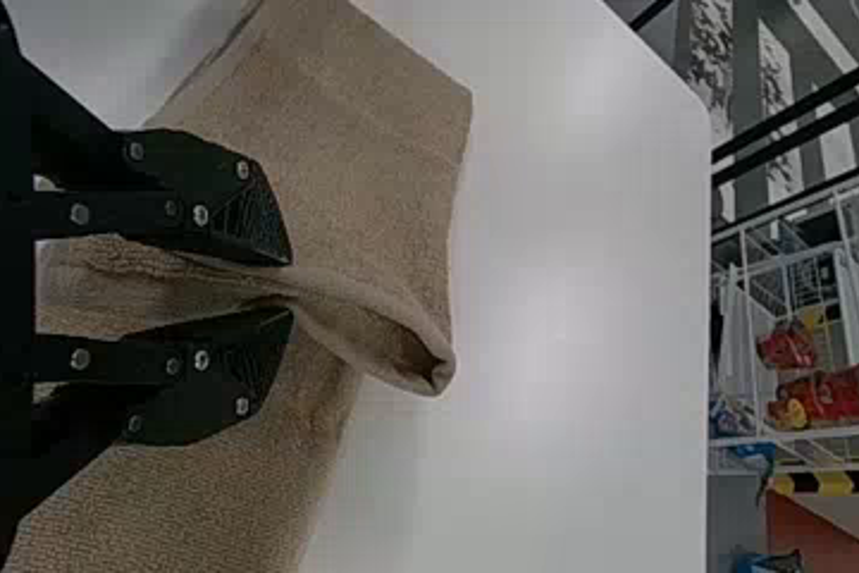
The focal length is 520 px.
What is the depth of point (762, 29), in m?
3.87
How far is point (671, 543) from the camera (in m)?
0.41
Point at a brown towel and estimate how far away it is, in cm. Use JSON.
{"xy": [313, 94], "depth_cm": 34.2}
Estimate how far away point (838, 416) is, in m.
1.29
